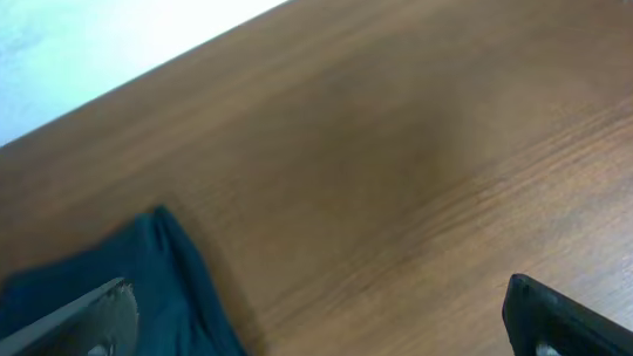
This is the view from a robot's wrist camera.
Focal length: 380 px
Operator check: the cloth located at 188,342 left or right of TCP?

left

Along the viewing direction, how far away is the cloth located at 188,342 in mm?

approx. 362 mm

